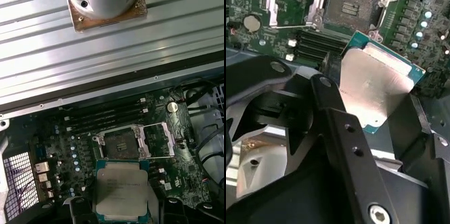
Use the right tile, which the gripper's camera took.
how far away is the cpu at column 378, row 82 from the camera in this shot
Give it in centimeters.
about 14.5 centimeters
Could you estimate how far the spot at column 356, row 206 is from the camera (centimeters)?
about 6.2 centimeters
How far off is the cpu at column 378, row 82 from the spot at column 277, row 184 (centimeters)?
about 9.3 centimeters
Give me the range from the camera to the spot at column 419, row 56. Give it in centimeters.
about 35.4 centimeters
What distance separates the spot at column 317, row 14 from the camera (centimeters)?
about 32.3 centimeters
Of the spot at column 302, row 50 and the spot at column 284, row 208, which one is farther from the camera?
the spot at column 302, row 50
